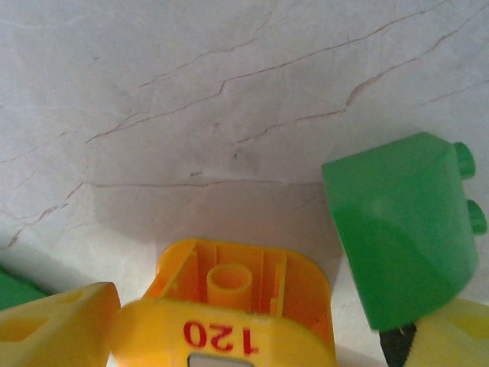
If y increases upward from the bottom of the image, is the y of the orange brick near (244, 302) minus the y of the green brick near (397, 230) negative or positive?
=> Negative.
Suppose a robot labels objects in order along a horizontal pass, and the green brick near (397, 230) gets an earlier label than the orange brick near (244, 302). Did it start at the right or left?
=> Right.
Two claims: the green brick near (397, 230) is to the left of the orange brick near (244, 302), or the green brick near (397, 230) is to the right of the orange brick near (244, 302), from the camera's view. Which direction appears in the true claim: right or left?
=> Right.
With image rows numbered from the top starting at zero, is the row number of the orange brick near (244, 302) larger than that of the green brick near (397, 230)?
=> Yes.
